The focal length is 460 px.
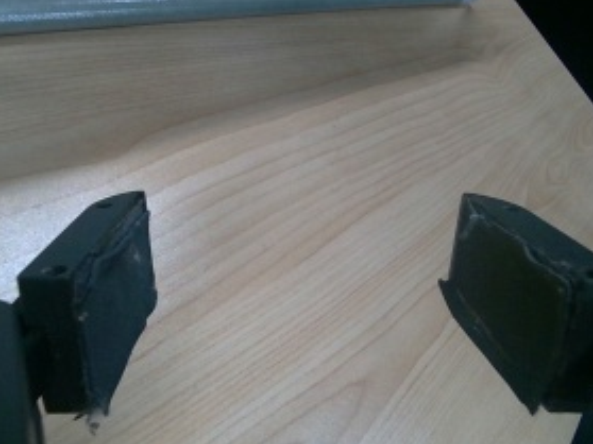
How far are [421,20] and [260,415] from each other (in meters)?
0.336

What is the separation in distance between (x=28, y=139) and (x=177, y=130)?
0.057 metres

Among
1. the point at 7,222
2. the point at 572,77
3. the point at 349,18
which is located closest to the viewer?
the point at 7,222

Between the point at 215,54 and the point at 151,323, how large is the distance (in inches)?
5.41

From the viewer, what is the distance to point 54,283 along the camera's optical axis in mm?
67

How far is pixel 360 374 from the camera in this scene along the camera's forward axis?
188 mm

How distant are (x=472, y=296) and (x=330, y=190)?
133mm

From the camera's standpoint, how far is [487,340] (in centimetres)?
9.5

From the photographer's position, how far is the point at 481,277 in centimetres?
9.6

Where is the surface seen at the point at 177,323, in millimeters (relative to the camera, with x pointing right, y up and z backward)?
(-41, -35, -155)

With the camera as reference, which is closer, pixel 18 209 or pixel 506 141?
pixel 18 209

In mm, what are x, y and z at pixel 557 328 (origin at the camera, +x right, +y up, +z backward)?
(42, -17, -76)

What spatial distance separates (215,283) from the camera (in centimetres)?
16.9

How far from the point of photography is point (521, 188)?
13.56 inches

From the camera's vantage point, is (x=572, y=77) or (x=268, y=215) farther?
(x=572, y=77)

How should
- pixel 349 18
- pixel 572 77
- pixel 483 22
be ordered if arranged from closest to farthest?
1. pixel 349 18
2. pixel 483 22
3. pixel 572 77

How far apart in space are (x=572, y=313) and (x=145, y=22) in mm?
202

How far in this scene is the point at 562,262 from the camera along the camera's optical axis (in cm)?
7.7

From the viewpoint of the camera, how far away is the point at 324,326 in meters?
0.189

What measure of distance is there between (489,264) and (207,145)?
13.5 cm

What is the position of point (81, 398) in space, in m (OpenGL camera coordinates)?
(-0.036, -0.029, -0.074)

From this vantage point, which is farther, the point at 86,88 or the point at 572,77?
the point at 572,77

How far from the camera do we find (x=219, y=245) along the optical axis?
7.01 inches
